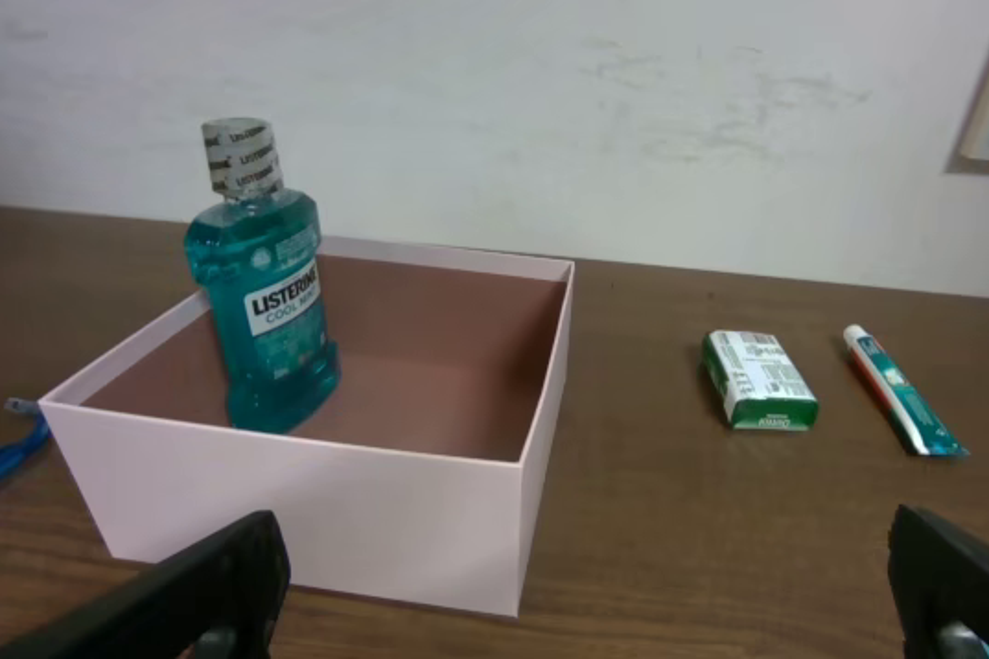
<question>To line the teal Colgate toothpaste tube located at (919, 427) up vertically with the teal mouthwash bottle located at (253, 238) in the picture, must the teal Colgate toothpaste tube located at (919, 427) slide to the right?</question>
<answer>no</answer>
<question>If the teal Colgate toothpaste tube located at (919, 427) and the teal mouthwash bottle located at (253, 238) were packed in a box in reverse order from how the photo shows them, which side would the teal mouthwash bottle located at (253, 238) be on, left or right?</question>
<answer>right</answer>
